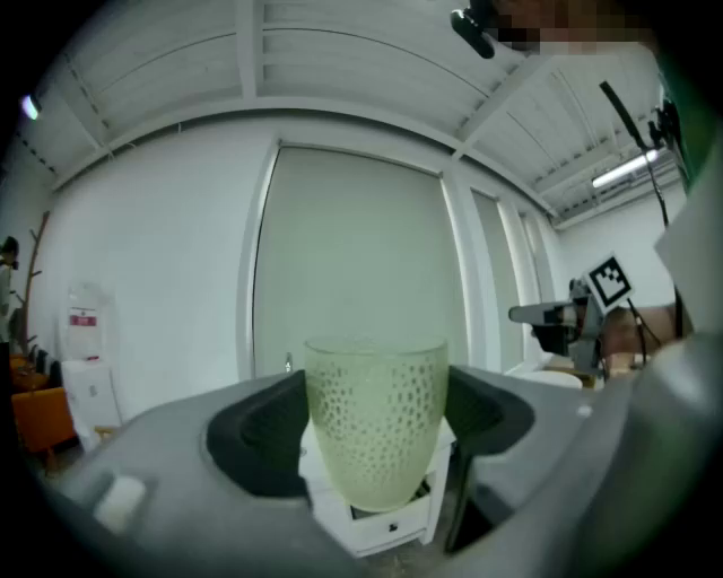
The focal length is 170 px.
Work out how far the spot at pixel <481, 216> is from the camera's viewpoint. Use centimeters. 160.7
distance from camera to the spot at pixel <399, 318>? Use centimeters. 113.2
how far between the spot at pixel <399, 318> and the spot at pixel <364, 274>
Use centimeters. 38.0
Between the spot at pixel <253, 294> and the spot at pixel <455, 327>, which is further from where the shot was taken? spot at pixel <455, 327>
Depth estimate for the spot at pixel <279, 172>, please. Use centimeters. 105.0
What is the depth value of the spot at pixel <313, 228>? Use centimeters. 105.9
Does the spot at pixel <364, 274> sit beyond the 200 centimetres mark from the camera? no
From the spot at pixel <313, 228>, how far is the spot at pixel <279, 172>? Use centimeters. 56.2
